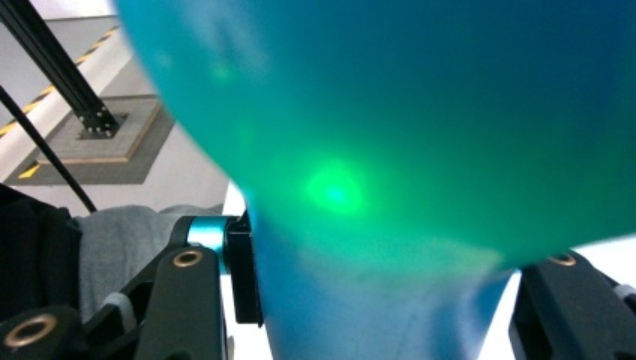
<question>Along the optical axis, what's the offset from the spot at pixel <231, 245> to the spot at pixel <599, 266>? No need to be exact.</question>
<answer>144 mm</answer>
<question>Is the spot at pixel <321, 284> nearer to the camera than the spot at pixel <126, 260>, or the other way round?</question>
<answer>the spot at pixel <321, 284></answer>
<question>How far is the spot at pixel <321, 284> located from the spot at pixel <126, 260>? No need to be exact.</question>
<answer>338 mm</answer>
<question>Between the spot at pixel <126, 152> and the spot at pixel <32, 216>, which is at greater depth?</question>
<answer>the spot at pixel <126, 152></answer>
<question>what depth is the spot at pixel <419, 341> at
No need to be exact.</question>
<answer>69 mm</answer>
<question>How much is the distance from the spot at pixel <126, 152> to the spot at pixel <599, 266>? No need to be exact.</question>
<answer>1668 mm</answer>
